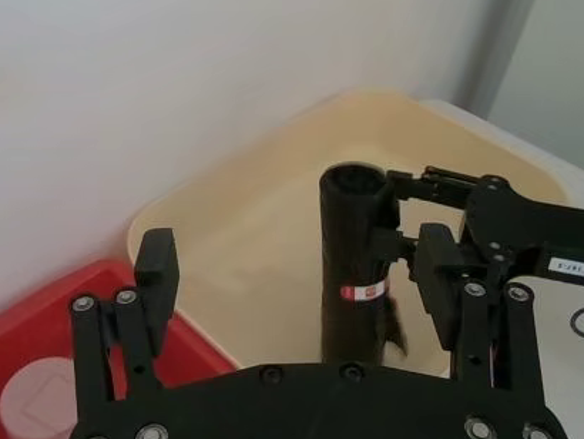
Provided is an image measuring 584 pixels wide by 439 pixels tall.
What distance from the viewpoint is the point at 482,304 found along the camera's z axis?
14.7cm

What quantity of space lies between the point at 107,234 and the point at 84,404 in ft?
1.04

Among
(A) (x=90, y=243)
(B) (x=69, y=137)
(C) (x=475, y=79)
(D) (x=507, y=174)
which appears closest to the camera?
(B) (x=69, y=137)

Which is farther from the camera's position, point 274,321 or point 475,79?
point 475,79

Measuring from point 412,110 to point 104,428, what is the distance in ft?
1.79

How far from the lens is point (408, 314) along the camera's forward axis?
0.50 m

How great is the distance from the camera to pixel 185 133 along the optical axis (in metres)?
0.44

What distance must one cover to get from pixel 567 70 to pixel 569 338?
17.30 inches

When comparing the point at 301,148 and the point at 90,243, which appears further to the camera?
the point at 301,148

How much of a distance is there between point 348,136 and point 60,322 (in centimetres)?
37.6

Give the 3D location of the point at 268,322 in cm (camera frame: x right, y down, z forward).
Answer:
(-2.1, 9.0, 49.3)

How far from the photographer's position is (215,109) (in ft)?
1.48

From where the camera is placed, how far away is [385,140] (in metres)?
0.65

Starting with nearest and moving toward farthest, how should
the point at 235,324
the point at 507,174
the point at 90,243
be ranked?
1. the point at 90,243
2. the point at 235,324
3. the point at 507,174

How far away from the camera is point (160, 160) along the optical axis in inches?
17.06

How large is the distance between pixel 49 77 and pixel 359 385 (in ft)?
0.91

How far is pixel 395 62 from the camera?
0.65 metres

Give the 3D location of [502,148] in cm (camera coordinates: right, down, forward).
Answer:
(20.1, -6.8, 53.6)

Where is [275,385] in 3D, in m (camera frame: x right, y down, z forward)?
(-0.003, 0.033, 0.113)

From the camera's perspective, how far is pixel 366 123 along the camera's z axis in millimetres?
643

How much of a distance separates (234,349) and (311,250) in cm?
14.2

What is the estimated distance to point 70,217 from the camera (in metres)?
0.39

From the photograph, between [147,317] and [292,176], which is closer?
[147,317]
